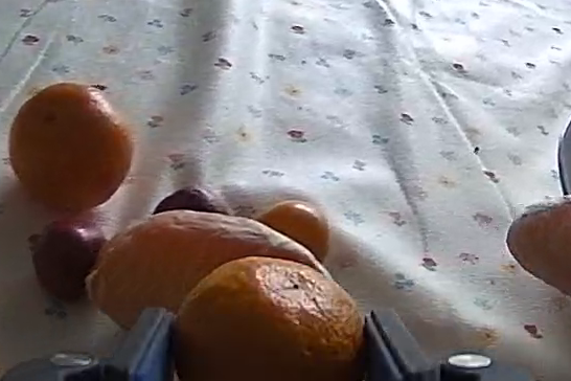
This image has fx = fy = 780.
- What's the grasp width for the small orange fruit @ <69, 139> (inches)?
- ~1.6 inches
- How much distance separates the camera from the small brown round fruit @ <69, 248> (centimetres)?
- ~22.2 centimetres
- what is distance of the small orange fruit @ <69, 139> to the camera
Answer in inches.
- ~9.6 inches
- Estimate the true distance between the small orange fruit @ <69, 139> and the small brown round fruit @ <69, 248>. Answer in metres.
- ~0.040 metres
